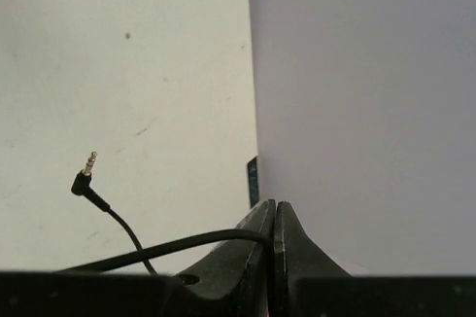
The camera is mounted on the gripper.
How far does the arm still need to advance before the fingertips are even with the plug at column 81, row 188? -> About 6.0in.
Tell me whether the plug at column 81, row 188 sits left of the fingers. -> Yes.
